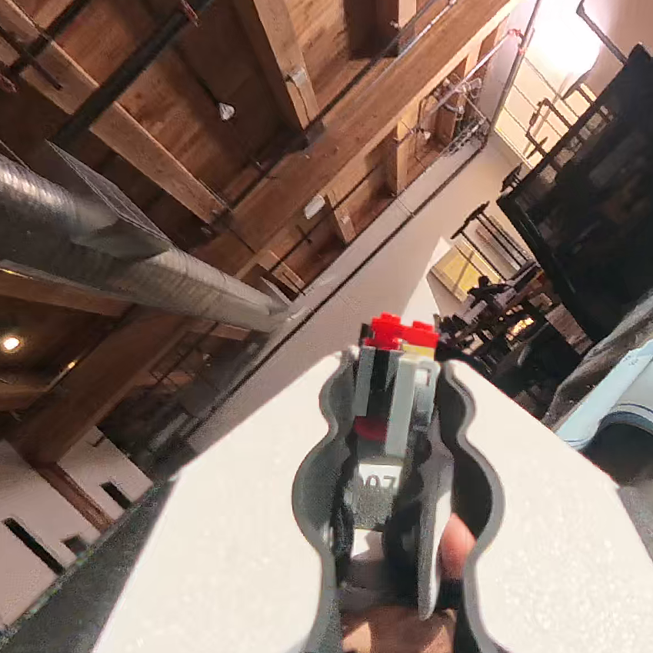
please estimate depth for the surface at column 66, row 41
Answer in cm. 373.9 centimetres
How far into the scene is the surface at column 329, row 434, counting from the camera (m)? 0.105 metres
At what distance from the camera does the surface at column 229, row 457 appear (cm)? 10.0 centimetres
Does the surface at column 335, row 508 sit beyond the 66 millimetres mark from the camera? Yes
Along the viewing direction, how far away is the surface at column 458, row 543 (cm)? 17.4 centimetres
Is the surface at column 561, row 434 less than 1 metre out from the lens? Yes
